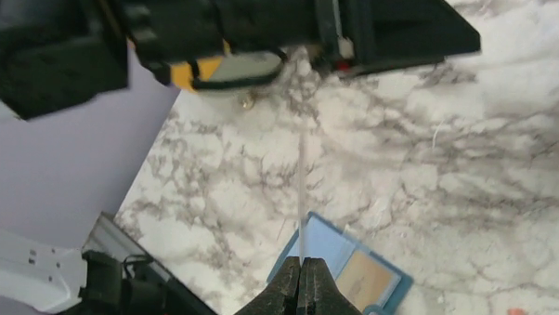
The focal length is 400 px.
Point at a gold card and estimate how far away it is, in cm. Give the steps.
Location: (365, 277)
Edges: (344, 267), (381, 295)
Size in pixels = sqrt((381 - 344)**2 + (295 - 267)**2) = 46 px
Actual size ~ 5.0 cm
Distance = focal length * actual size / size in pixels = 400 * 5.0 / 46 = 43.5 cm
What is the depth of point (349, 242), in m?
0.443
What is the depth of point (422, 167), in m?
0.429
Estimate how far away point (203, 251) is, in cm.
58.2
